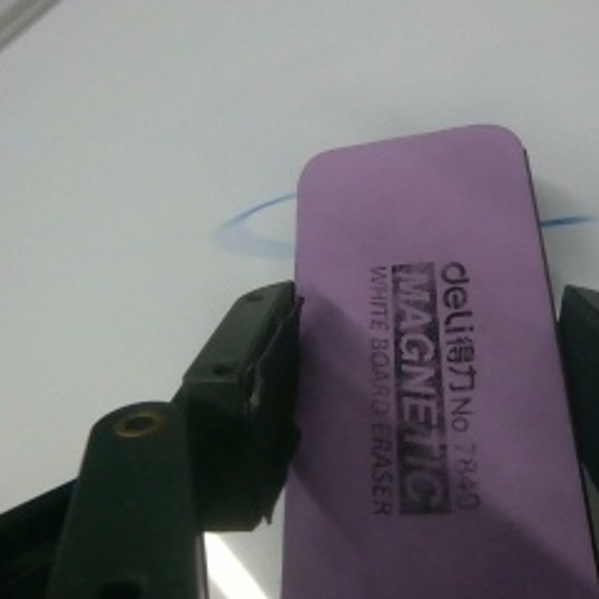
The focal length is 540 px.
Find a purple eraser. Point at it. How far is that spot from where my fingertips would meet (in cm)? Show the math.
Where the fingertips would meet: at (416, 330), depth ~ 11.2 cm
Purple eraser: at (438, 507), depth ~ 7.8 cm
Forward = object depth - fingertip depth = 7.8 - 11.2 = -3.4 cm
Right of the fingertips ~ 0.0 cm
Down from the fingertips ~ 2.4 cm
Straight-line distance = sqrt(forward**2 + right**2 + down**2) = sqrt((-3.4)**2 + 0.0**2 + 2.4**2) = 4.2 cm
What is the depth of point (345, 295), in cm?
9.3
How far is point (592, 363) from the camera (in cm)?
8.1
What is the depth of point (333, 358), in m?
0.090
